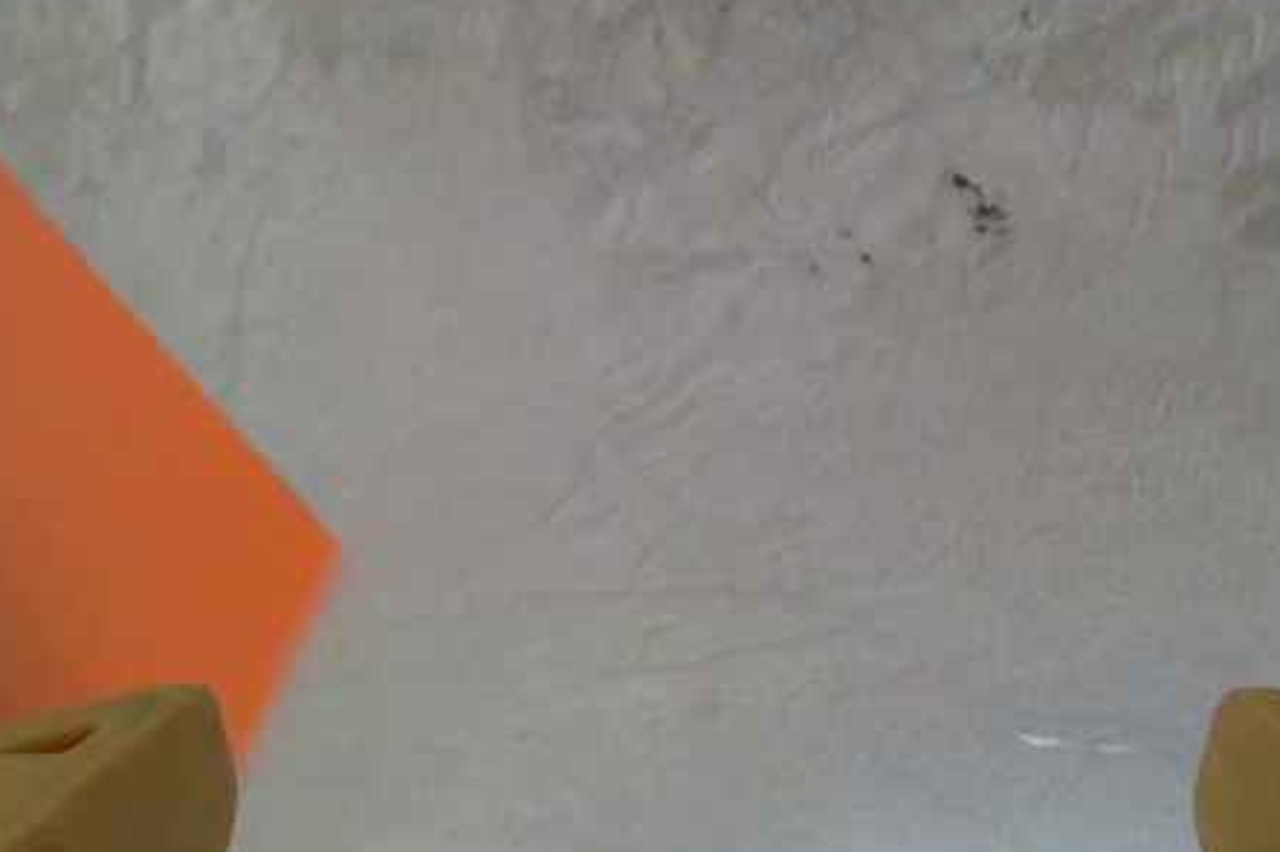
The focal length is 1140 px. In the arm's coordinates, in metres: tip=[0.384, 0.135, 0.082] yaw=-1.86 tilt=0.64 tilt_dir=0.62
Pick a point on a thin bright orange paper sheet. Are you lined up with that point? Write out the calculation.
Thin bright orange paper sheet: pixel (33, 525)
Spot straight below the gripper: (980, 541)
Error right in the image ≈ -0.231 m
Error up in the image ≈ -0.029 m
Image right, in the arm's axes = (cos(yaw), sin(yaw)) = (cos(-1.86), sin(-1.86)) = (-0.285, -0.958)
Image up, in the arm's axes = (-sin(yaw), cos(yaw)) = (0.958, -0.285)
Move = error right × image right + error up × image up = -0.231 × (-0.285, -0.958) + (-0.029) × (0.958, -0.285) = (0.038, 0.230) m
Goal = tip + move = (0.384, 0.135) + (0.038, 0.230) = (0.422, 0.365) m
Length of the move = √(0.038² + 0.230²) = 0.233 m
Lined up (within 0.02 m)? 0.233 ≥ 0.02, so no
